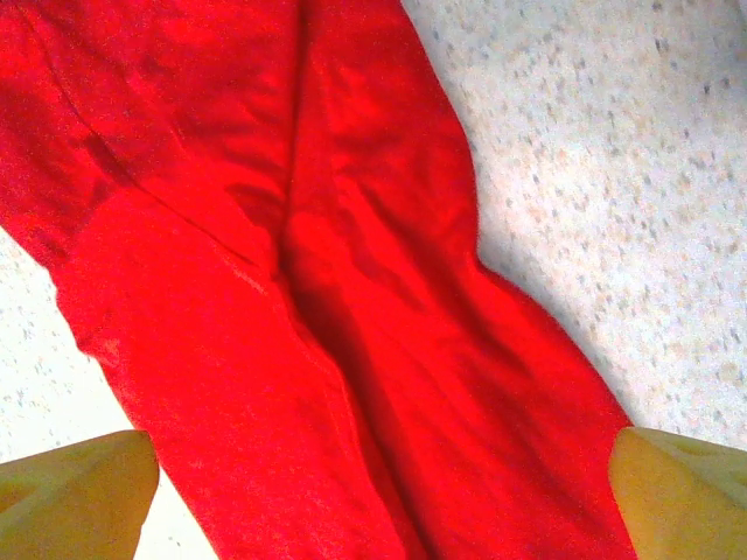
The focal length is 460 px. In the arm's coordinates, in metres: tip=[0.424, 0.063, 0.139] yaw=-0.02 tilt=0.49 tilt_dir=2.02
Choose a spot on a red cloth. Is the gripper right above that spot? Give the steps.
Red cloth: at (237, 177)
Where the gripper would land: (441, 355)
Gap right in the image ≈ -0.092 m
Gap up in the image ≈ 0.082 m
Image right, in the arm's axes = (cos(yaw), sin(yaw)) = (cos(-0.02), sin(-0.02)) = (1.000, -0.020)
Image up, in the arm's axes = (-sin(yaw), cos(yaw)) = (0.020, 1.000)
Move = gap right × image right + gap up × image up = -0.092 × (1.000, -0.020) + 0.082 × (0.020, 1.000) = (-0.090, 0.084) m
Goal = tip + move = (0.424, 0.063) + (-0.090, 0.084) = (0.334, 0.147) m
Length of the move = √((-0.090)² + 0.084²) = 0.123 m
Lined up (within 0.02 m)? 0.123 ≥ 0.02, so no
